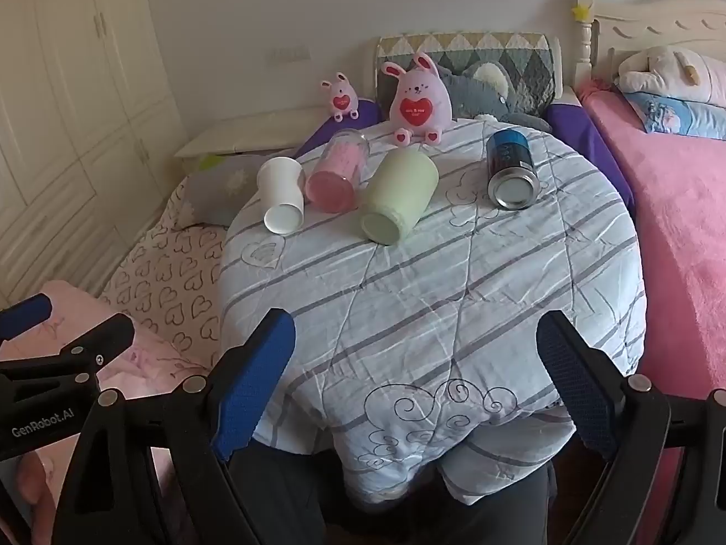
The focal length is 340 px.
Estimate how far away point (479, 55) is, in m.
1.12
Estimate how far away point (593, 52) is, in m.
1.12
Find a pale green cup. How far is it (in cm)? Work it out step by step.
Position in the image: (400, 189)
Opposite edges: (370, 238), (423, 153)
Apparent size = √((423 − 370)² + (238 − 153)²) = 100 px
True size ≈ 12.4 cm
Distance = focal length × true size / apparent size = 340 × 12.4 / 100 = 42.2 cm
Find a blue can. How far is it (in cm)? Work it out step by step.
Position in the image: (514, 187)
Opposite edges: (488, 170), (535, 168)
Apparent size = √((535 − 488)² + (170 − 168)²) = 47 px
True size ≈ 5.8 cm
Distance = focal length × true size / apparent size = 340 × 5.8 / 47 = 42.0 cm
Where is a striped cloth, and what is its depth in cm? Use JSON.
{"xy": [415, 365], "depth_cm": 27.1}
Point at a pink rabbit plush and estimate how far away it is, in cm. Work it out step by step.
Position in the image: (421, 104)
Opposite edges: (392, 104), (448, 95)
Apparent size = √((448 − 392)² + (104 − 95)²) = 57 px
True size ≈ 10.3 cm
Distance = focal length × true size / apparent size = 340 × 10.3 / 57 = 61.4 cm
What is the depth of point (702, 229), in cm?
53.7
